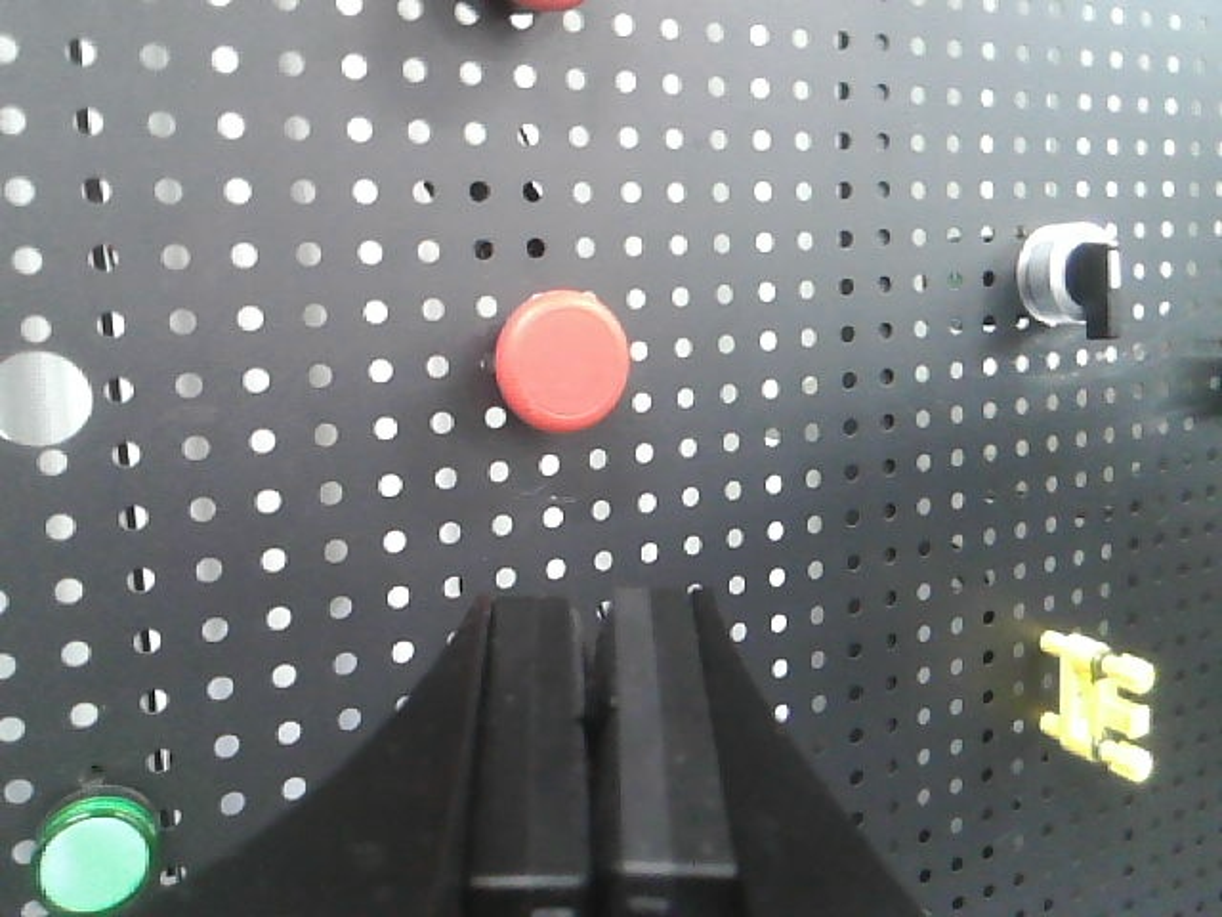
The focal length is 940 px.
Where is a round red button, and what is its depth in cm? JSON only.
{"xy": [562, 344], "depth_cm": 25.5}
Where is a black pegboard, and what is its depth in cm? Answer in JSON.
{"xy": [264, 199], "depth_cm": 24.1}
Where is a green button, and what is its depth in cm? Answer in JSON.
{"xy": [96, 860], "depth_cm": 22.9}
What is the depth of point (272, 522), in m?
0.248
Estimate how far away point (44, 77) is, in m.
0.219
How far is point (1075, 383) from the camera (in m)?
0.372
